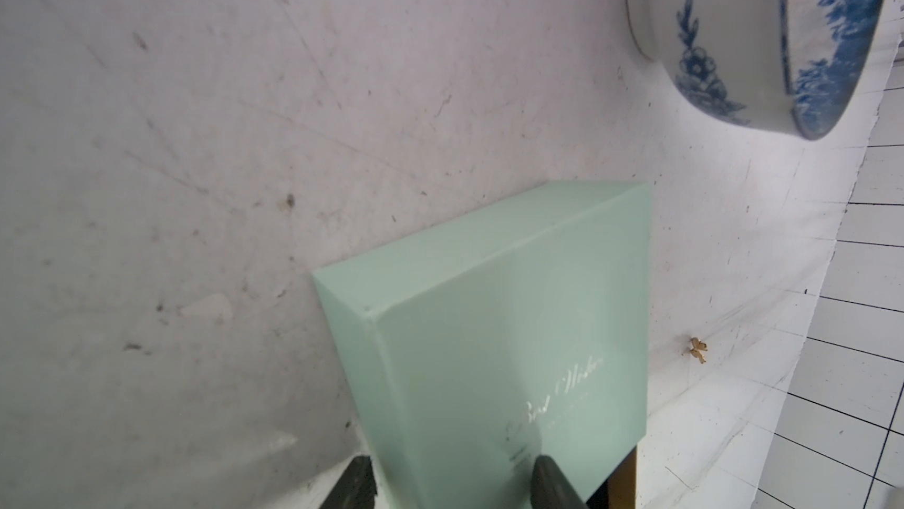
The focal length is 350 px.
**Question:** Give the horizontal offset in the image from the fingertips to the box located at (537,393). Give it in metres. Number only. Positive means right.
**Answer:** 0.024

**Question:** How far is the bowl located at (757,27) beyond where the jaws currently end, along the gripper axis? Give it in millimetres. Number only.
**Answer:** 44

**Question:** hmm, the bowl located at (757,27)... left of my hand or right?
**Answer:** right

